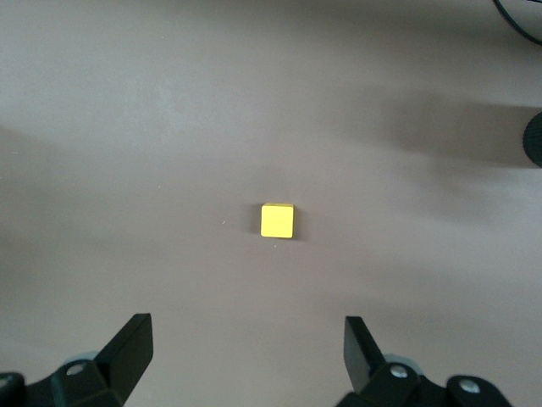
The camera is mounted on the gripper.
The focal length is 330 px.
fingertips to the yellow block at (277, 215), forward component along the gripper's axis only (inches)? 14.2 inches
to point at the yellow block at (277, 215) how must the gripper move in left right and up down
(in inches) right by 0.8 inches; up by 0.0 inches
